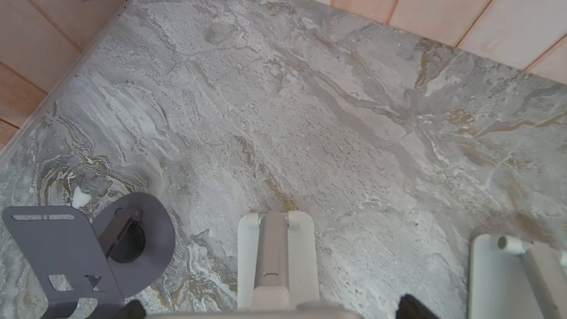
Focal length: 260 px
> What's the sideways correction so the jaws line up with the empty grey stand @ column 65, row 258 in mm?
left by 136
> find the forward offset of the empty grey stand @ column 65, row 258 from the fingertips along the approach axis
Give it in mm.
69
